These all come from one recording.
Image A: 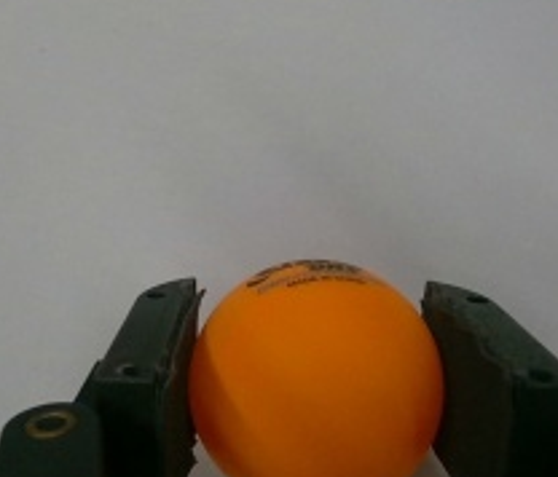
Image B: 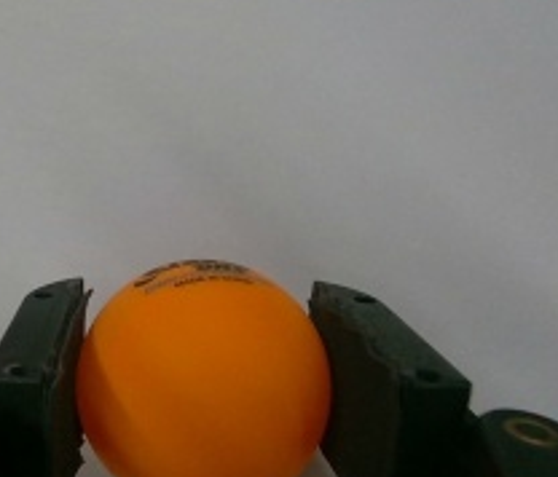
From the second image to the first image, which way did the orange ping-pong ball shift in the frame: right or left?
right

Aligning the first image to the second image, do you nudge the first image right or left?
left

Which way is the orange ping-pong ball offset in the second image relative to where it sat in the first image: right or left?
left

